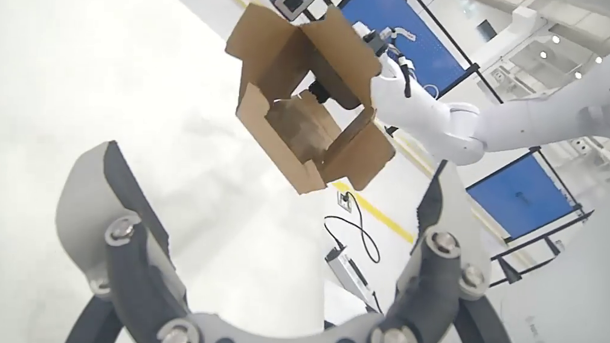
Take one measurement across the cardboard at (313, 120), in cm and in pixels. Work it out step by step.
Actual span: about 11.1 cm
Opposite edges: (298, 26), (324, 187)
Span in pixels = sqrt((324 - 298)^2 + (187 - 26)^2) = 163 px
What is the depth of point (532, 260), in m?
2.810
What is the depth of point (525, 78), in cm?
467.8
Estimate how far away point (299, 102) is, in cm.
30.2
